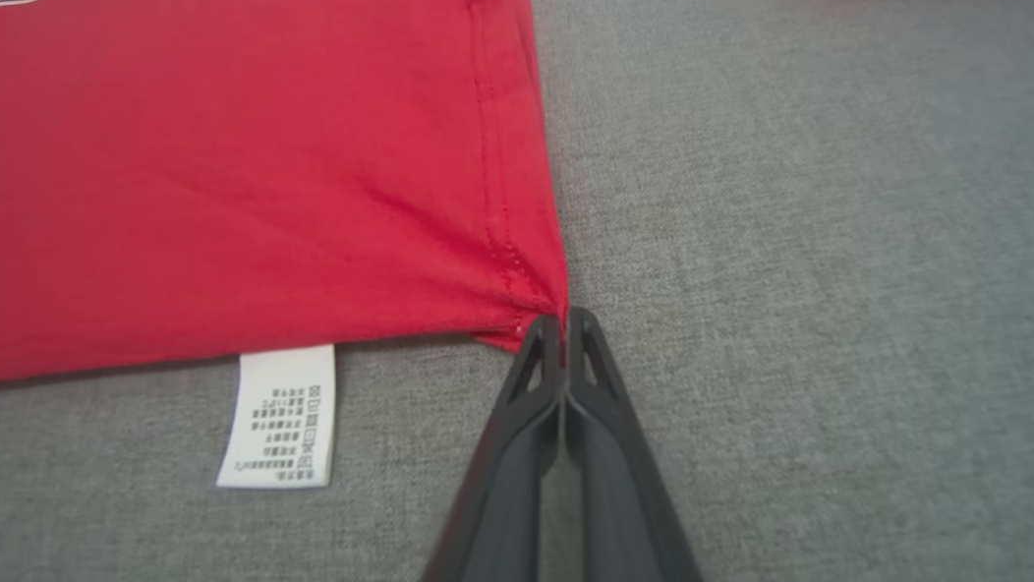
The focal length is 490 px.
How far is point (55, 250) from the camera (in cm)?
14.4
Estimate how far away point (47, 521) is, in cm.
11.2
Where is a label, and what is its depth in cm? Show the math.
Position in the image: (278, 453)
Edge pixels: (274, 488), (279, 350)
Span in pixels = sqrt((279 - 274)^2 + (488 - 350)^2) = 138 px
Actual span: about 3.1 cm
Depth = focal length * actual span / span in pixels = 490 * 3.1 / 138 = 11.0 cm
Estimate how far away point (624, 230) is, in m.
0.122
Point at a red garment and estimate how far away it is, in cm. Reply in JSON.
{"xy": [239, 158], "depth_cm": 15.2}
